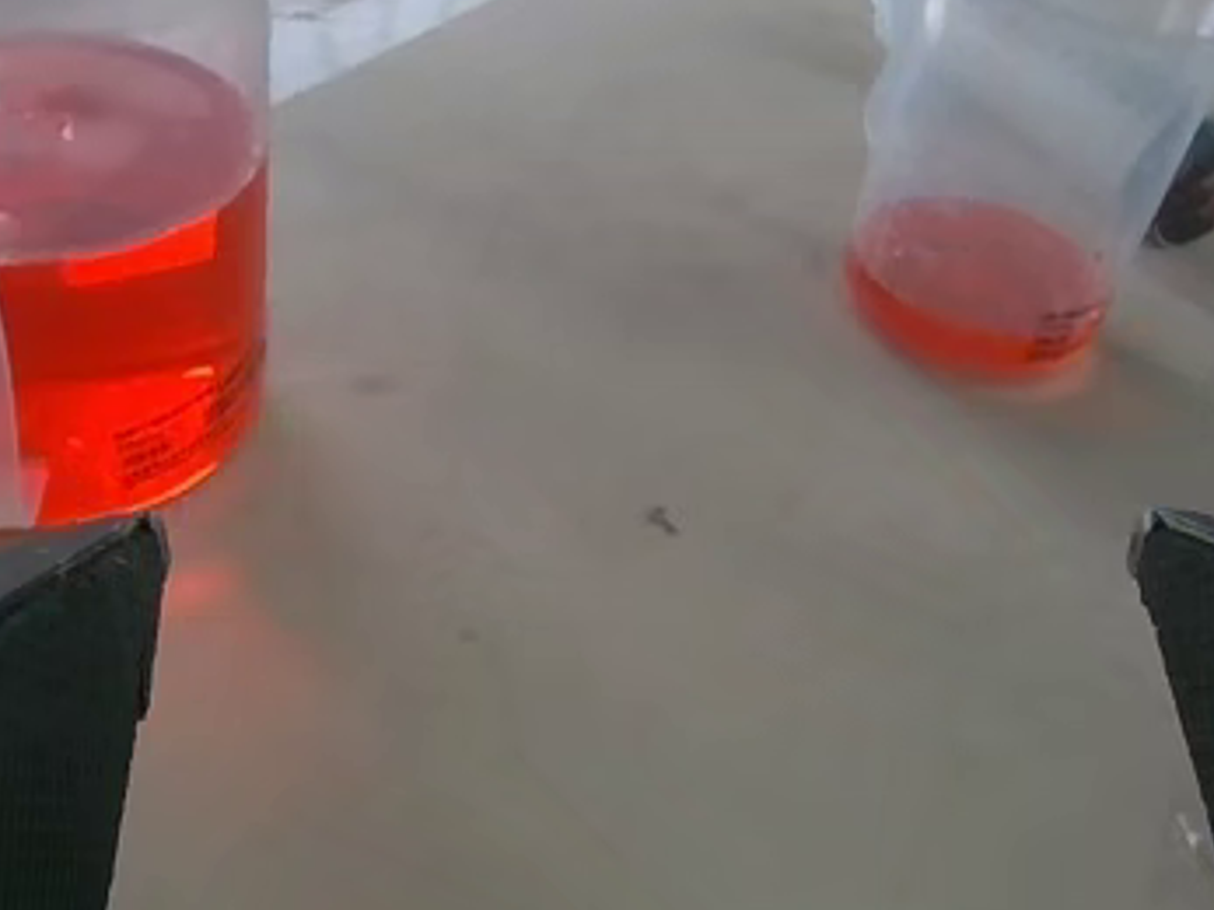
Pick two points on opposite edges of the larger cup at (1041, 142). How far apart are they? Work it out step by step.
Actual size: about 6.3 cm
Edge pixels: (886, 59), (1157, 204)
Apparent size = sqrt((1157 - 886)^2 + (204 - 59)^2) = 307 px
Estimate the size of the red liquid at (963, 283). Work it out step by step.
Actual size: about 5.7 cm
Edge pixels: (847, 254), (1101, 318)
Apparent size = sqrt((1101 - 847)^2 + (318 - 254)^2) = 262 px
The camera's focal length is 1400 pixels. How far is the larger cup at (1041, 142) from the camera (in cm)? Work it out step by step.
Distance = focal length * actual size / apparent size = 1400 * 6.3 / 307 = 28.7 cm
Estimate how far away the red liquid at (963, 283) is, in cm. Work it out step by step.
Distance = focal length * actual size / apparent size = 1400 * 5.7 / 262 = 30.5 cm
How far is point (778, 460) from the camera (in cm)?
27.0
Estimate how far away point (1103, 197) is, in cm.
28.3
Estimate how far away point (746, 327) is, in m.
0.305
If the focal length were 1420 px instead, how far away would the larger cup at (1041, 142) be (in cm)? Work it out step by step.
Distance = focal length * actual size / apparent size = 1420 * 6.3 / 307 = 29.1 cm
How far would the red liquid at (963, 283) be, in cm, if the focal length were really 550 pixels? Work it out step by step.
Distance = focal length * actual size / apparent size = 550 * 5.7 / 262 = 12.0 cm
